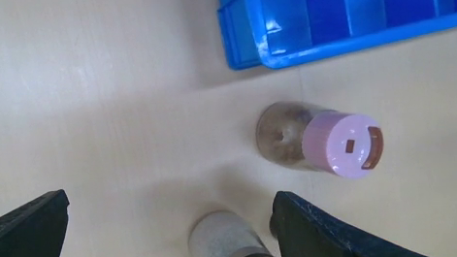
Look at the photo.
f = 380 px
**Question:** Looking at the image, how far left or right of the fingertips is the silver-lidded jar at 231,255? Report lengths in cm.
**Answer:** 4.1 centimeters to the right

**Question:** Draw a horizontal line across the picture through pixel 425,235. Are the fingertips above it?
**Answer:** yes

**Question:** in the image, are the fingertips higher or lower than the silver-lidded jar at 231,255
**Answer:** higher

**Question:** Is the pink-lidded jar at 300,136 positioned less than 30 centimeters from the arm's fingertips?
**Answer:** yes

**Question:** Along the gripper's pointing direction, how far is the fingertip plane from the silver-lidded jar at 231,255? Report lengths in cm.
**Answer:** 4.1 centimeters

